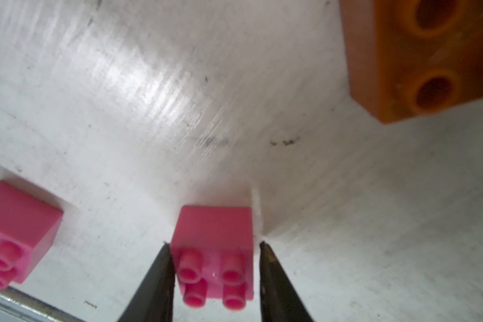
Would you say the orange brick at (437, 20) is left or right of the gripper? Right
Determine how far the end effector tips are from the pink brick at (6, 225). 89 mm
